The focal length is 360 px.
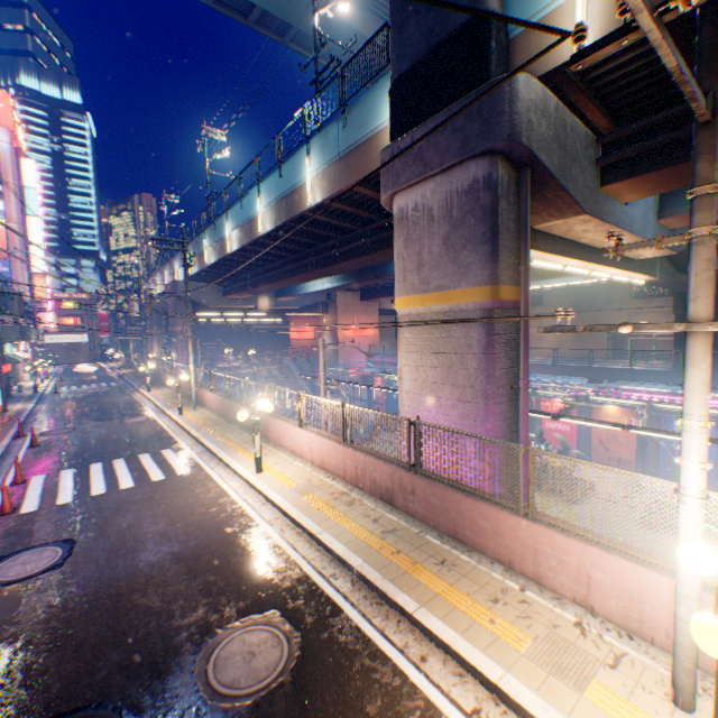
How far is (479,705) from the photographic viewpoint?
419 cm

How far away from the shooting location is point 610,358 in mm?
42656

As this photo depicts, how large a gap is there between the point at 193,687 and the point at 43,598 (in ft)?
12.2

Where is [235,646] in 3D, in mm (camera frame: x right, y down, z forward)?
(-1758, 4080, 5090)

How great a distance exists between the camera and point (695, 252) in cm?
354

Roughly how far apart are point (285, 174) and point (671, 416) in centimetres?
2629

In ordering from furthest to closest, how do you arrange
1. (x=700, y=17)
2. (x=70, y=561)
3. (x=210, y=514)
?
(x=210, y=514)
(x=70, y=561)
(x=700, y=17)

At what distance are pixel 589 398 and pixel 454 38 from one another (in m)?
14.9

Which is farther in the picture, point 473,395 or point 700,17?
point 473,395

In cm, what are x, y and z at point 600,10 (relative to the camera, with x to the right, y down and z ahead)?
(440, -633, 653)

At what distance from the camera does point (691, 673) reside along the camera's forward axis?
3.83 meters

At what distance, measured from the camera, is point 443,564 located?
6.39 metres

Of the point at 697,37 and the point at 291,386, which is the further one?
the point at 291,386

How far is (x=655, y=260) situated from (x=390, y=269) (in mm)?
14127

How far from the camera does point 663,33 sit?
2434mm

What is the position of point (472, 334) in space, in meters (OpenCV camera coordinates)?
(2.64, -0.56, 8.34)

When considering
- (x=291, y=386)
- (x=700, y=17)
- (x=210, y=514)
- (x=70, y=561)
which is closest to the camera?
(x=700, y=17)

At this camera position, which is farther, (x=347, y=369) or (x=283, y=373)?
(x=283, y=373)

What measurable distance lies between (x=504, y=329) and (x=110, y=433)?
57.9 feet

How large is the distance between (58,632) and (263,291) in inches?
1075

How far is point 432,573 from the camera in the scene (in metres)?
6.15

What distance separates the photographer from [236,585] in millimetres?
6344

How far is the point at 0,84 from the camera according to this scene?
78.1 metres
